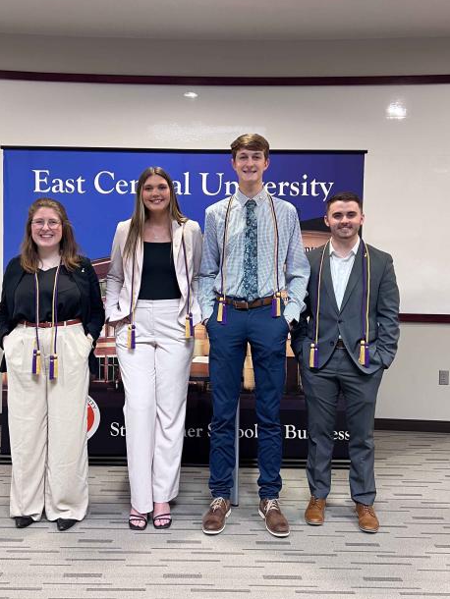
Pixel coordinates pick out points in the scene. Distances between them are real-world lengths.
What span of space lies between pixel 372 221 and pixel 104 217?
214 centimetres

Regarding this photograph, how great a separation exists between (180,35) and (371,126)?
1662 millimetres

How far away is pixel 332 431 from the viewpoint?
322 cm

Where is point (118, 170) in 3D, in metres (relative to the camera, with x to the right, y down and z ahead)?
(-0.76, -0.92, 4.29)

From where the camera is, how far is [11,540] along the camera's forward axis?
2.94 meters

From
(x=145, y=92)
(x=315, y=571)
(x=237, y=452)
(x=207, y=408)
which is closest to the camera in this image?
(x=315, y=571)

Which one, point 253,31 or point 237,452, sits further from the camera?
point 253,31

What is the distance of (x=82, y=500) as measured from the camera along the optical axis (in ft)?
10.3

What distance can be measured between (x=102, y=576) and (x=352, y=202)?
2.06m

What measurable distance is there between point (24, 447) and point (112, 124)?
8.90 feet

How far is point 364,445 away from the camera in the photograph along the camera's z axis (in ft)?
10.4

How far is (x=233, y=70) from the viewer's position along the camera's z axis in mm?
4779

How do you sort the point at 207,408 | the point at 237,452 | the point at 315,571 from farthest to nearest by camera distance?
the point at 207,408 > the point at 237,452 > the point at 315,571

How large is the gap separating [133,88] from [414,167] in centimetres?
231

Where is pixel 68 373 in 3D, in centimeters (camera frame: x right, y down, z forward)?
(-78, 37, 302)

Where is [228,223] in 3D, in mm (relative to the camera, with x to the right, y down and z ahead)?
(17, -383, 3053)

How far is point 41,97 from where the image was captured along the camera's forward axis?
466 cm

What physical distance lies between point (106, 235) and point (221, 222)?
1.44m

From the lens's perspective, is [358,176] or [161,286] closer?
[161,286]

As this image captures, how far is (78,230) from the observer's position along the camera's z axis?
4.23m

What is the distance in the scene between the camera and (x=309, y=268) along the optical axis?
3.15 meters

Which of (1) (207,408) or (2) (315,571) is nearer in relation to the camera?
(2) (315,571)

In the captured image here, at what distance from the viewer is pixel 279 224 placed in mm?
3051
